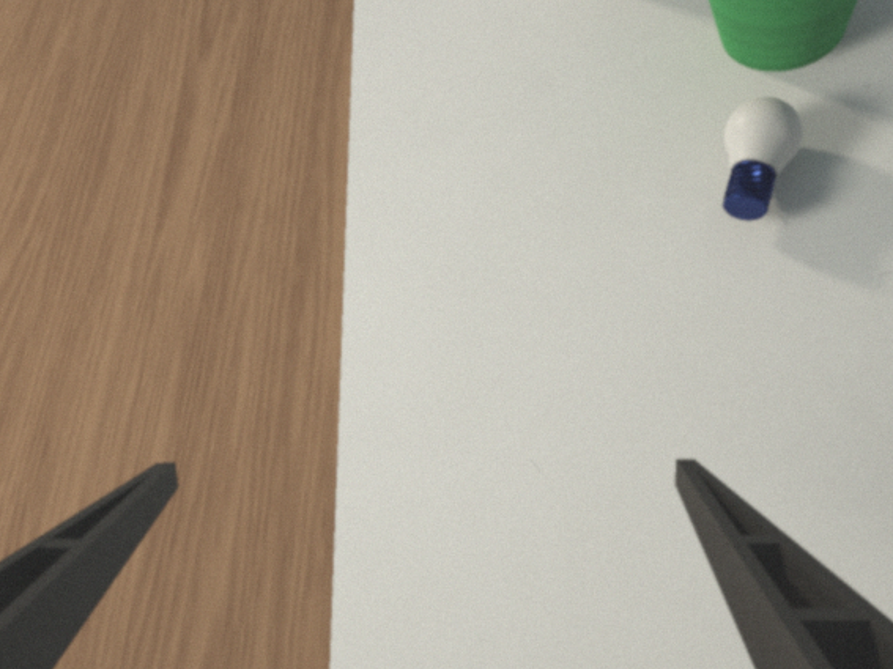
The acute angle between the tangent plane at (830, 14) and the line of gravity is 10 degrees.
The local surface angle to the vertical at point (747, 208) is 0 degrees.
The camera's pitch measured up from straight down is 33 degrees.
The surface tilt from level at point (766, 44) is 80 degrees.
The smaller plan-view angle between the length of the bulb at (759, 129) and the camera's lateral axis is 68 degrees.
